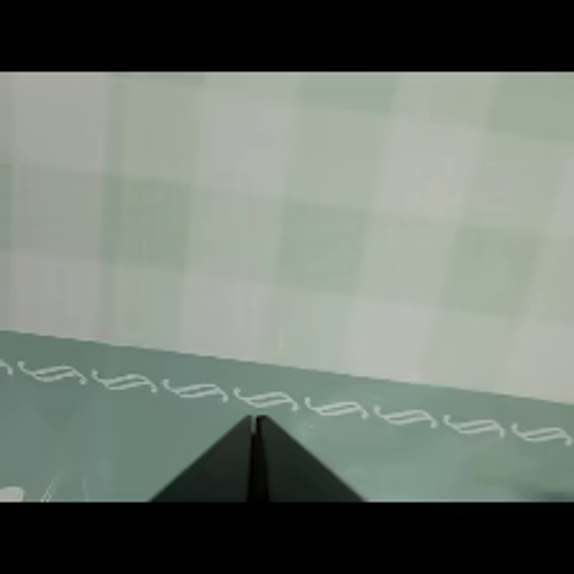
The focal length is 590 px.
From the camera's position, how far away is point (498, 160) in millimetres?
264

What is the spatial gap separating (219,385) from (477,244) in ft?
0.469

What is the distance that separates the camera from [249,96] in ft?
0.833

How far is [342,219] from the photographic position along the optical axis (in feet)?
0.893

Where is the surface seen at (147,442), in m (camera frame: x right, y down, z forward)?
(-0.054, 0.065, 0.310)

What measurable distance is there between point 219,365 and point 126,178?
10.0 centimetres

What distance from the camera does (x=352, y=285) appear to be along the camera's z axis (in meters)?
0.283

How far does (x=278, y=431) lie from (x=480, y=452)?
0.181 metres

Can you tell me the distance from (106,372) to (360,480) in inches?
5.79

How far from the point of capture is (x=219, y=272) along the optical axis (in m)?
0.280

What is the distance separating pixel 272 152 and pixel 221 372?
110 mm

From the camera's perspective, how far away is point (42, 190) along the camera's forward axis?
0.268 metres

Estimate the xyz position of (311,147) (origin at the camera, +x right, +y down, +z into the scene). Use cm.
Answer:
(2.8, -7.6, 26.1)

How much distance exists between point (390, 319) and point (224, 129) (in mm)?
120

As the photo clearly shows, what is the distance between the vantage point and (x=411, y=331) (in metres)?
0.291

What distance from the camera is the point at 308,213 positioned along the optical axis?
0.271 metres

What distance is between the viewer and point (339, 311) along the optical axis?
0.287 metres

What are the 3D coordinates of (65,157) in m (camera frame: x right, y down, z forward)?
(-0.082, -0.072, 0.263)
